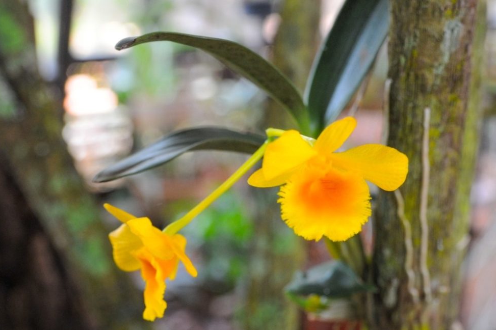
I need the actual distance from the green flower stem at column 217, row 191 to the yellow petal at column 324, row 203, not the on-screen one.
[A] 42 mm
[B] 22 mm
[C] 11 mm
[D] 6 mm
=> [A] 42 mm
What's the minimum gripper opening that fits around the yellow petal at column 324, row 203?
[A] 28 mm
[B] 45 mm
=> [A] 28 mm
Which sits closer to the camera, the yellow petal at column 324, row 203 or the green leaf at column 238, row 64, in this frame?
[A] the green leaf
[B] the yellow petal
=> [B] the yellow petal
